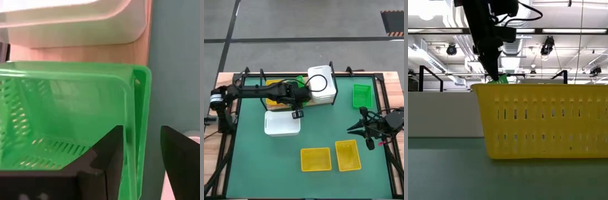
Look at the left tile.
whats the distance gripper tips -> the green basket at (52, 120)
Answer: 15.8 cm from the fingertips.
